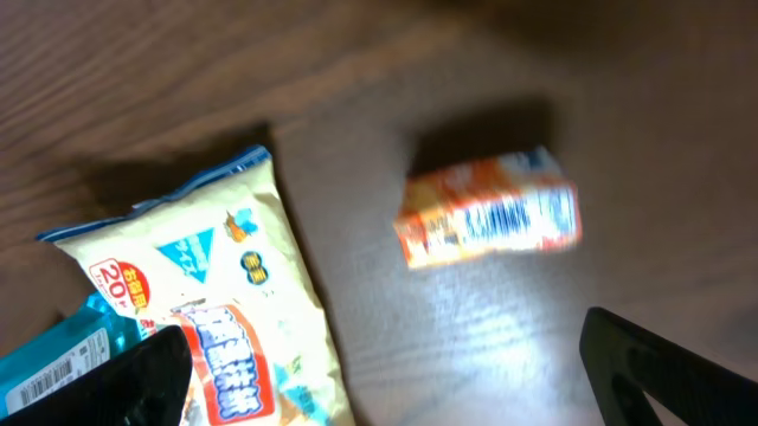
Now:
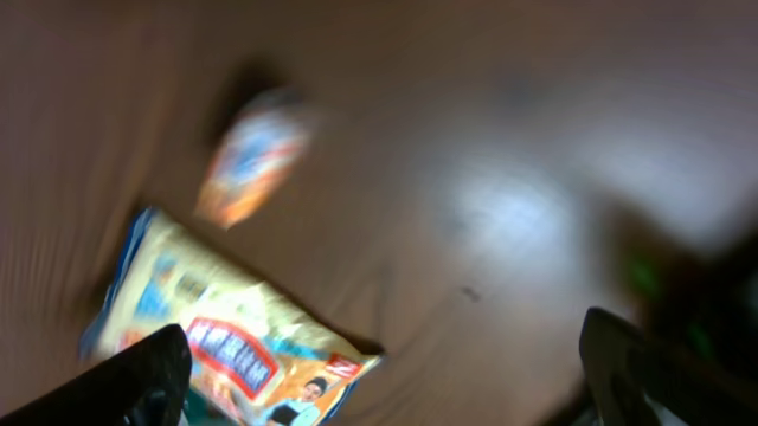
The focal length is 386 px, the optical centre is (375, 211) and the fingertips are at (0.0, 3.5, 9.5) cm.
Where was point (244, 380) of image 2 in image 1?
[217, 397]
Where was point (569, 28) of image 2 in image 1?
out of view
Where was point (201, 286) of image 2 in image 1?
[263, 275]
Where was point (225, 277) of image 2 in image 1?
[298, 280]
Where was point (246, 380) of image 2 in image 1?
[220, 399]
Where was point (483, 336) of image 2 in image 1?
out of view
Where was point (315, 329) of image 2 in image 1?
[340, 391]
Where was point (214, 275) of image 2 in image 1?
[289, 273]
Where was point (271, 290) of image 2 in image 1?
[326, 324]
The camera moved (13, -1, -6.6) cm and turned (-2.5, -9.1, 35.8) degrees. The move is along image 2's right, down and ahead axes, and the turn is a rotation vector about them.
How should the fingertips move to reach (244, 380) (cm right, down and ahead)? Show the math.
Same point in image 1: (217, 397)
Lens distortion: small
Without the rotation = (217, 397) rotated by (2.5, 9.1, -35.8) degrees = (408, 409)
Disparity in x = 408 − 244 = 164 px
Pixels from centre = 408 − 375 = 33 px
Depth = (focal length × move right − pixels from centre × move ahead) / disparity = (386 × 13 − 33 × (-6.6)) / 164 = (5018 − (-217.8)) / 164 = 5235.8 / 164 = 31.9 cm
Right of the camera ≈ -11.0 cm
Down from the camera ≈ 14.2 cm
Offset = (right, down, depth) − fingertips = (-11.0, 14.2, 31.9) − (0.0, 3.5, 9.5) = (-11.0, 10.7, 22.4) cm
Is that point where the fingertips would close? no
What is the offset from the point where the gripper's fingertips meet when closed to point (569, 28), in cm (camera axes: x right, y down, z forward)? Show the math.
Same point in image 1: out of view, so can't triangulate
Estimated depth ≈ 21.1 cm
Right of the camera = (x − centre x) × depth / focal length = (569 − 375) × 21.1 / 386 = 10.6 cm
Down from the camera = (y − centre y) × depth / focal length = (28 − 211) × 21.1 / 386 = -10.0 cm
Offset = (right, down, depth) − fingertips = (10.6, -10.0, 21.1) − (0.0, 3.5, 9.5) = (10.6, -13.5, 11.6) cm
Is that point where the fingertips would close? no
